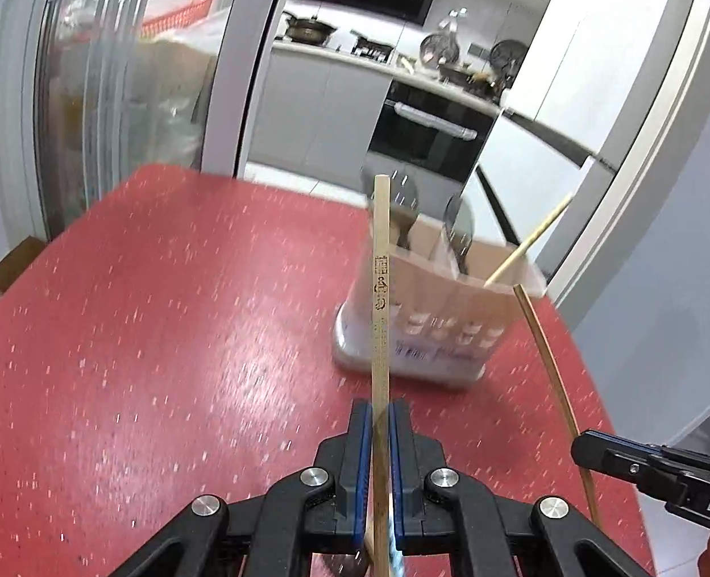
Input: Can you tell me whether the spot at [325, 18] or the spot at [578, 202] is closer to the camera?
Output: spot at [578, 202]
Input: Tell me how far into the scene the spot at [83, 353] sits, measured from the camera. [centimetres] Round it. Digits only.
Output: 24
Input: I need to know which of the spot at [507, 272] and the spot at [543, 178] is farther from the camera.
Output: spot at [543, 178]
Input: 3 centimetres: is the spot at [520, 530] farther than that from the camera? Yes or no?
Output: yes
